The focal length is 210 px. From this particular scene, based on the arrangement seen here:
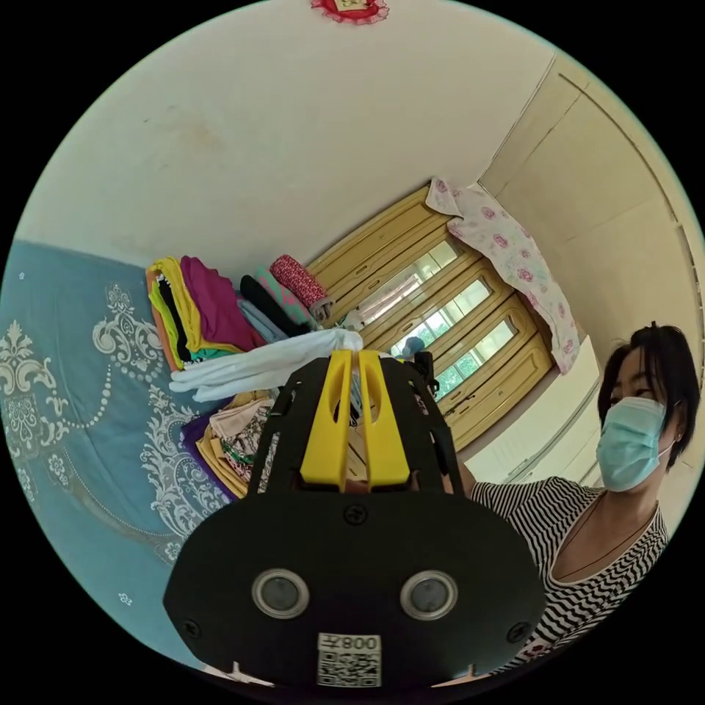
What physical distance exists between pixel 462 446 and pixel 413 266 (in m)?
1.472

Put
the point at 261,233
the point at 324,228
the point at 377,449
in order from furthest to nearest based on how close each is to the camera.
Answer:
the point at 324,228 → the point at 261,233 → the point at 377,449

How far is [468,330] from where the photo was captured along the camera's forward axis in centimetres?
145.9

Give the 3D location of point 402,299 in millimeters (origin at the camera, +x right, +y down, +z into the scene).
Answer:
(341, -440, 1441)

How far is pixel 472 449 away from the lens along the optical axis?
1.440 metres

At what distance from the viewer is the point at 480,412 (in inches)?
58.15

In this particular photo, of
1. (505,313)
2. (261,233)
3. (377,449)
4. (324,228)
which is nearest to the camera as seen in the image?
(377,449)

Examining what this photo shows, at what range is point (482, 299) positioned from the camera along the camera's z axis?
144.9 cm

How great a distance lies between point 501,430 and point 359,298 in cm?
158.1

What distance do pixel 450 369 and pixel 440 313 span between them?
430 mm

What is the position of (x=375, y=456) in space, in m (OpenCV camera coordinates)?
(0.007, 0.034, 0.068)

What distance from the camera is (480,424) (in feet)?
4.840

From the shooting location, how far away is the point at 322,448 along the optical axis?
7.1 centimetres

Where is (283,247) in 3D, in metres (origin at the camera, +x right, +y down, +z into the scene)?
(-0.417, -0.653, 1.052)

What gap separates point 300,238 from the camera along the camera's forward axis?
1.098 meters

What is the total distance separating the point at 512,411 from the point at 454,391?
0.655 meters

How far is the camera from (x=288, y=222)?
0.907 meters

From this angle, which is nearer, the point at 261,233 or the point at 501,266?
the point at 261,233

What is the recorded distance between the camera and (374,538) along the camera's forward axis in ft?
0.134

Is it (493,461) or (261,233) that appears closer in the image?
(261,233)

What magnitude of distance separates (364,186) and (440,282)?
2.881 ft

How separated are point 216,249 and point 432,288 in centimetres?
140.1
